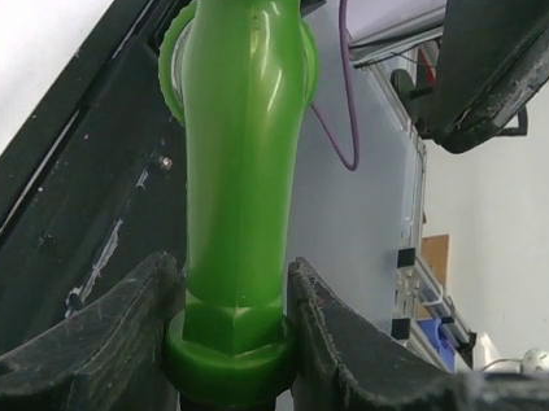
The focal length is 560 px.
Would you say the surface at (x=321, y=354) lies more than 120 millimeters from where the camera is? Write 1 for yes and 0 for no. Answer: 0
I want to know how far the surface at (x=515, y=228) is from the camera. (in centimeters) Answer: 260.5 centimeters
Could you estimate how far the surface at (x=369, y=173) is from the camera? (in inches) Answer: 32.5 inches
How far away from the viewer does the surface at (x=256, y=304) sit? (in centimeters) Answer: 10.5 centimeters
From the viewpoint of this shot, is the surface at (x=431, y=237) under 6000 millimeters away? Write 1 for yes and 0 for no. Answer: 1
